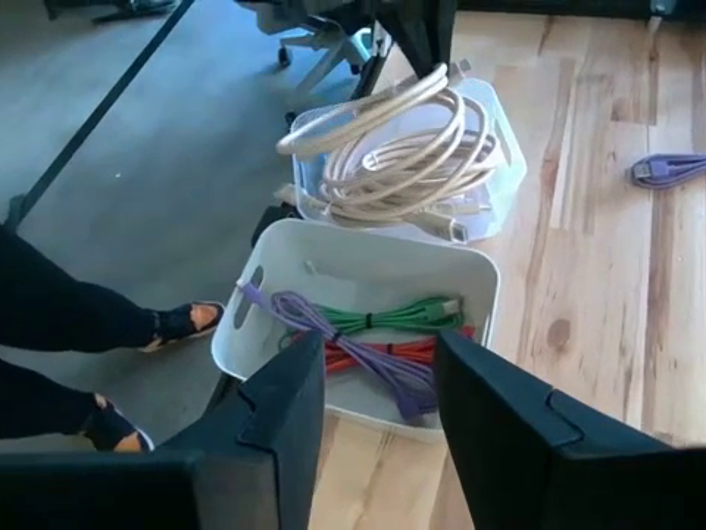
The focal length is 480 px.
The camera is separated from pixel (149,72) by 222.2 cm.
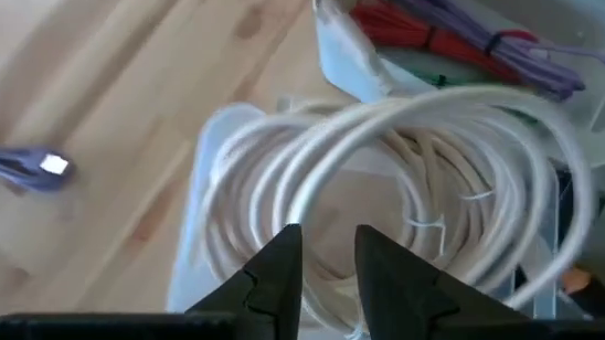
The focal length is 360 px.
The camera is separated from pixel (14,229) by 27.1 cm.
